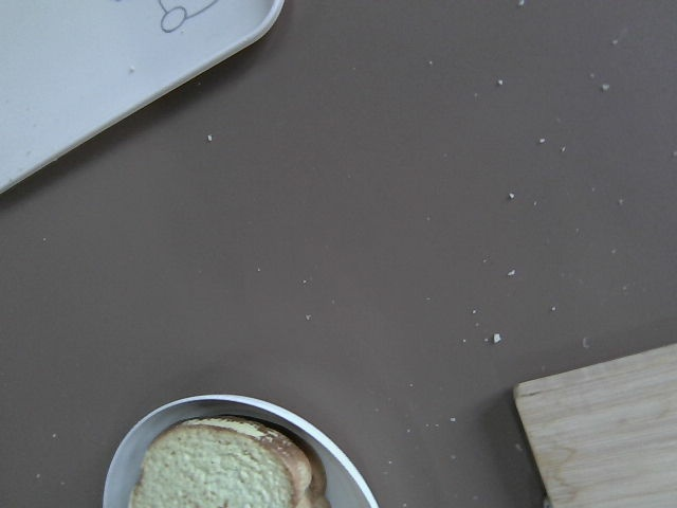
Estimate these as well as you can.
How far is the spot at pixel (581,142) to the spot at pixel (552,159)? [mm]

15

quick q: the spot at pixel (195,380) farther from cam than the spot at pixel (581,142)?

yes

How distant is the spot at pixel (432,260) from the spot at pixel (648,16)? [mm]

157

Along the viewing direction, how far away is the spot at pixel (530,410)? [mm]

250

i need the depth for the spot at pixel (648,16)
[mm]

231

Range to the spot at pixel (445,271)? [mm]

273

